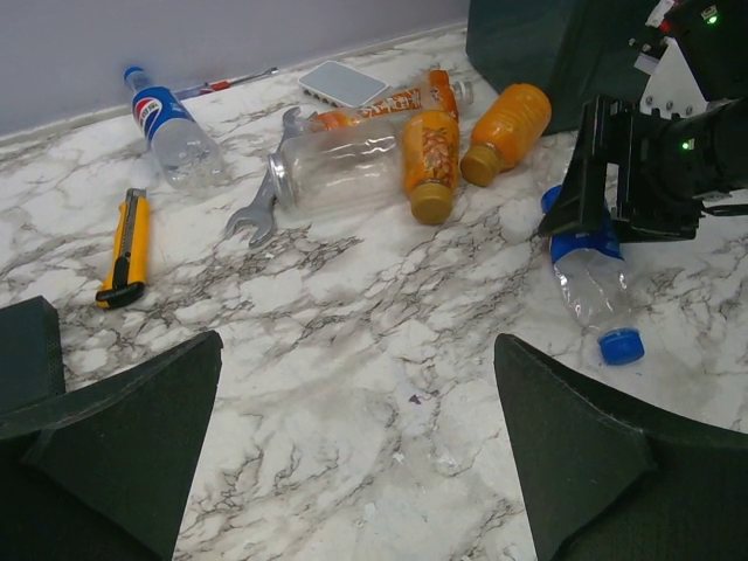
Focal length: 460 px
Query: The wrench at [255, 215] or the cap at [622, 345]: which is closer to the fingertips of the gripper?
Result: cap
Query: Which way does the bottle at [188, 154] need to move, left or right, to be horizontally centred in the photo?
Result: right
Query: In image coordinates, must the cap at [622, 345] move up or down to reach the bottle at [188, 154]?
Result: up
